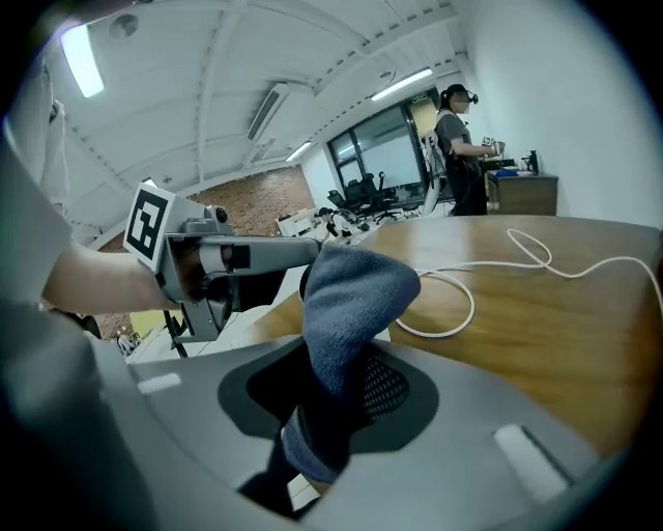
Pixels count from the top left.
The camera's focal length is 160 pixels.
How far away does point 289,117 sit from the point where this was shot? A rough figure will do. Answer in a sentence. -> Measured from the camera, point 289,117 is 2.5m away.
Seen from the camera, which is farther off, point 210,146 or the cloth at 347,296? Answer in a sentence. -> Of point 210,146 and the cloth at 347,296, the one sitting further away is point 210,146.
How far is point 342,165 from where the picture was taken? A rough figure will do. Answer in a sentence. -> The distance between the lens and point 342,165 is 4.5m.
What's the z-distance of point 309,163 from the camera? A rough figure will do. Answer in a sentence. -> Judging by eye, point 309,163 is 4.9m from the camera.
Distance of point 246,342 from the lens? A rough figure will do. Answer in a sentence. -> The depth of point 246,342 is 0.2m.
What's the spatial distance between point 248,271 and point 309,163? A rough figure will do. Answer in a sentence. -> The vector from point 248,271 to point 309,163 has a length of 5.8m.
